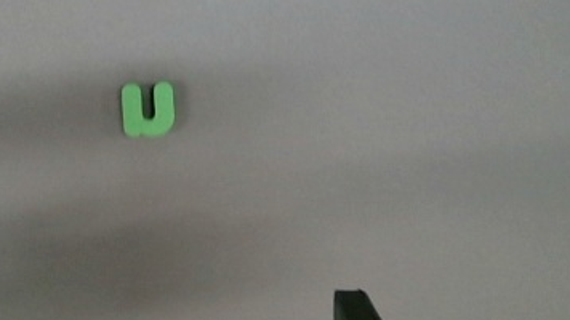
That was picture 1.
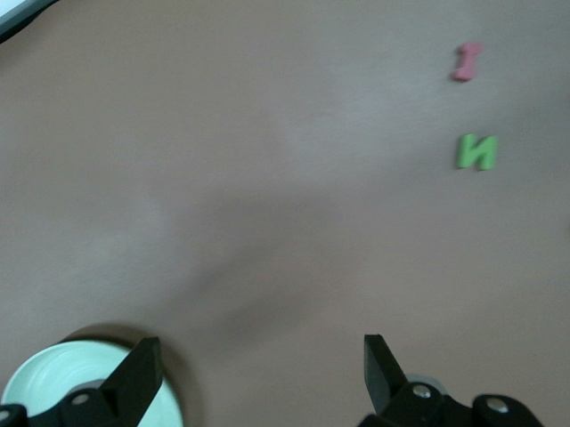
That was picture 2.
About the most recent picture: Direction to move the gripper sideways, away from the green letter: left.
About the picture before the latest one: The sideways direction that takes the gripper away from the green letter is right.
